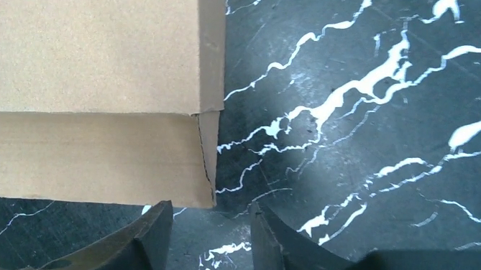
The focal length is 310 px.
[request] Operator check: the brown corrugated cardboard box at [71, 81] left or right of TCP?
[reply] left
[request] How much distance separates the camera from the brown corrugated cardboard box at [71, 81] in cm?
[reply] 13
